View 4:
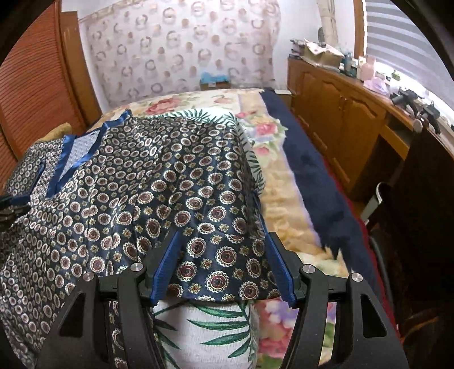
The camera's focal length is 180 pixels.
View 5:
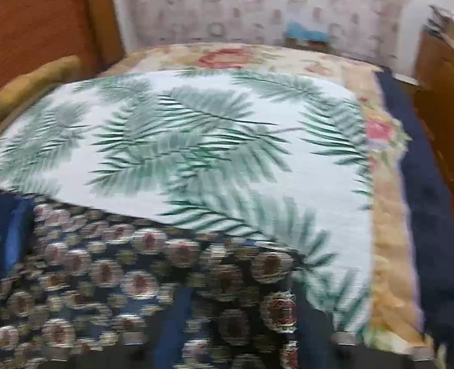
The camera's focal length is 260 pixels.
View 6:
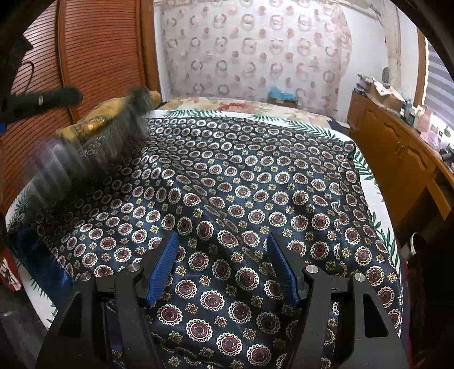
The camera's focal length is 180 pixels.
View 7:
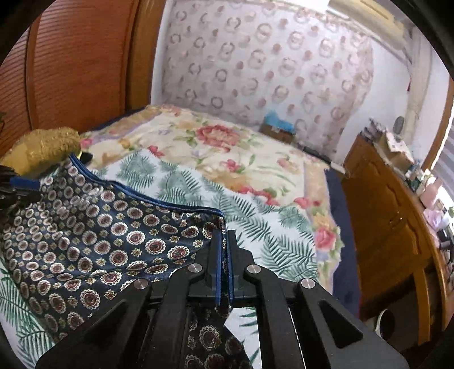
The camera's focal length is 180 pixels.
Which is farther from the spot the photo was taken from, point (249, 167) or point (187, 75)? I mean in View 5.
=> point (187, 75)
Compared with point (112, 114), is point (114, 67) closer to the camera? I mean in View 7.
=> yes
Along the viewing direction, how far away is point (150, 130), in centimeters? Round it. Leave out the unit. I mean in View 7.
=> 91
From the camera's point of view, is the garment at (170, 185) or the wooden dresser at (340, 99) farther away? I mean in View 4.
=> wooden dresser
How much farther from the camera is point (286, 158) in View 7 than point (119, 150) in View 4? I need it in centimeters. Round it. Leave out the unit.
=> 77
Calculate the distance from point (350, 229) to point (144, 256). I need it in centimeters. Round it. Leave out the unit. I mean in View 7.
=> 85
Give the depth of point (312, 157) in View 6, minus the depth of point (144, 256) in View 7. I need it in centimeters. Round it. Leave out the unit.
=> 5
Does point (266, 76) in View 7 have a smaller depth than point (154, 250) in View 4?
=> no
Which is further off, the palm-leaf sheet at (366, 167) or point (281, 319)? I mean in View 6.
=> palm-leaf sheet at (366, 167)
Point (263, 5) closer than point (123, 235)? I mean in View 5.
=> no
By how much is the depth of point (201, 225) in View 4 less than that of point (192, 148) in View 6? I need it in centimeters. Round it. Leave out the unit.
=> 10
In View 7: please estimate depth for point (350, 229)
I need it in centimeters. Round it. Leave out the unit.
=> 64
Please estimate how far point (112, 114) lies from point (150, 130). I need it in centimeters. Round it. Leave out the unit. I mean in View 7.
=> 40
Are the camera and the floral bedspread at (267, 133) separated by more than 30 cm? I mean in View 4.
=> yes
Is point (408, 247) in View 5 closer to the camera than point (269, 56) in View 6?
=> yes
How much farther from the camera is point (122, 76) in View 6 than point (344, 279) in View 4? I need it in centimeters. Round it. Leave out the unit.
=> 85
